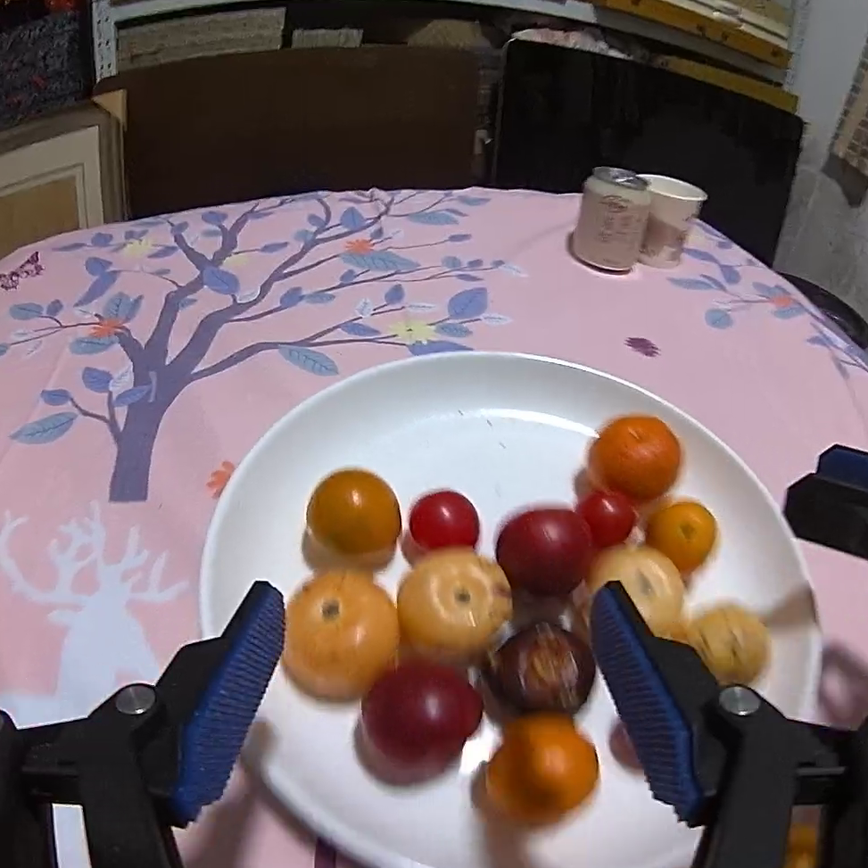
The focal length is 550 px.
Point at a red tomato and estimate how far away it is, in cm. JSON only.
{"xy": [442, 520], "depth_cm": 22.1}
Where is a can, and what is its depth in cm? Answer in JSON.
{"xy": [615, 210], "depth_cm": 44.2}
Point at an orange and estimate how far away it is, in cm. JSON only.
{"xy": [634, 456], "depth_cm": 23.9}
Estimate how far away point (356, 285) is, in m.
0.418
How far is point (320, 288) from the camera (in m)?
0.412
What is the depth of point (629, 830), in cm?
14.9
